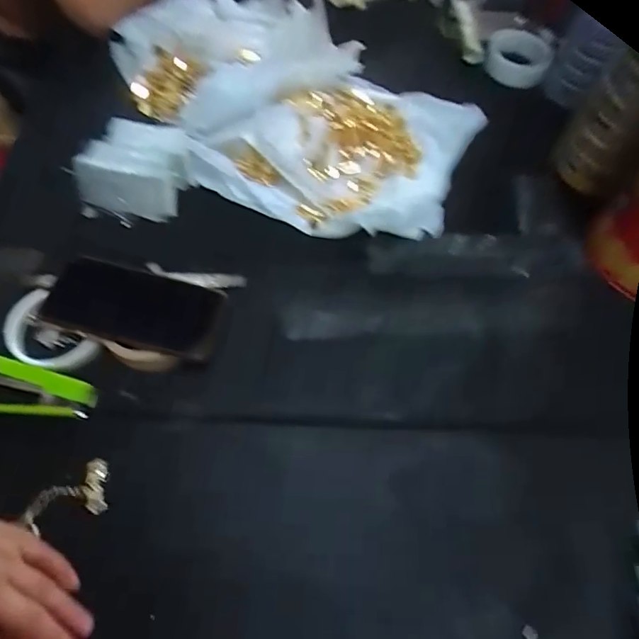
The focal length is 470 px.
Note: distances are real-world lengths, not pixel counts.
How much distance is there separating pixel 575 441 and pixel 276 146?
44.9 centimetres

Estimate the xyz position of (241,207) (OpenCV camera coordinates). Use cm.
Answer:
(-9.3, -13.5, 56.4)

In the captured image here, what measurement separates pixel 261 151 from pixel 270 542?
427 millimetres

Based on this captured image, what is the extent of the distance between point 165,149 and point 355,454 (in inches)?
15.78

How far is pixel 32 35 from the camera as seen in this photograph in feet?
2.316

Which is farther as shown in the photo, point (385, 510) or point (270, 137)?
point (270, 137)

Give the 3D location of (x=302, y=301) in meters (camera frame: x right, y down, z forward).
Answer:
(-0.018, -0.019, 0.499)

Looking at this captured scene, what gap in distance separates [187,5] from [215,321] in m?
0.464

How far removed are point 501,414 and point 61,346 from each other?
1.442 ft

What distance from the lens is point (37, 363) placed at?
17.47 inches

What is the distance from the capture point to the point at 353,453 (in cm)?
44.7

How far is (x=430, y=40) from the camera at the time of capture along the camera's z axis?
2.280 feet

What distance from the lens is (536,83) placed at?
695 millimetres

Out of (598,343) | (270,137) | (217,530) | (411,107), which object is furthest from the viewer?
(411,107)

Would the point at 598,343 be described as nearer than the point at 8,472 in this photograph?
No

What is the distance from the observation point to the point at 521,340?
512mm

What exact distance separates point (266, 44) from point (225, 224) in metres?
0.280

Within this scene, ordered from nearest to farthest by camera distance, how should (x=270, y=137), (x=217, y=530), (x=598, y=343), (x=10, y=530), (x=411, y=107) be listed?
(x=10, y=530) → (x=217, y=530) → (x=598, y=343) → (x=270, y=137) → (x=411, y=107)

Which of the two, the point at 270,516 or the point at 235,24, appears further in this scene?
the point at 235,24

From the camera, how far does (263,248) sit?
55.3 centimetres

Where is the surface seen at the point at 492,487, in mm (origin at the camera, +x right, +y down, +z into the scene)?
(169, 163, 458)

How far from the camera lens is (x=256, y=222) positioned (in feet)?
1.840

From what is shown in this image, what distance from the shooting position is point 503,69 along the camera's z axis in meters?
0.684
